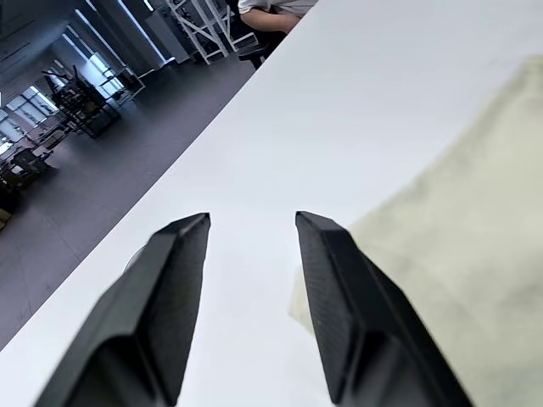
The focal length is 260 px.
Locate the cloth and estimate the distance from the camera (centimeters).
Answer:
[475, 255], 14.6 centimeters

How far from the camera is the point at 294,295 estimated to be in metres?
0.19

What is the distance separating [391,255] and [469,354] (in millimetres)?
67

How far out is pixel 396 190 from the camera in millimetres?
209

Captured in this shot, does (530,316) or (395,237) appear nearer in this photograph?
(530,316)

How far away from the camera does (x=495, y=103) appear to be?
21.7 cm

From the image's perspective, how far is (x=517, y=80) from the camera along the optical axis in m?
0.22

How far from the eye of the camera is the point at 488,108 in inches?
8.56

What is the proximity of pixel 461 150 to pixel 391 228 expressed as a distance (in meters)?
0.09

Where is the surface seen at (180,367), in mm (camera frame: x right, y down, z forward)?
(-25, 42, 70)

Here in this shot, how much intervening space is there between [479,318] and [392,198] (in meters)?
0.10

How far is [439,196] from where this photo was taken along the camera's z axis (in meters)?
0.18

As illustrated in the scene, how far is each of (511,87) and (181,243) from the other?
301mm

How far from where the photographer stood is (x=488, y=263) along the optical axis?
5.50 inches

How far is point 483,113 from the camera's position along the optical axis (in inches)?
8.55

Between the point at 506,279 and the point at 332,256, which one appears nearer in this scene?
the point at 332,256

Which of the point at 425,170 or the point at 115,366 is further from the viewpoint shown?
the point at 425,170

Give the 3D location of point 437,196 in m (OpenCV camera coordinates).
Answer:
(0.121, -0.014, 0.186)
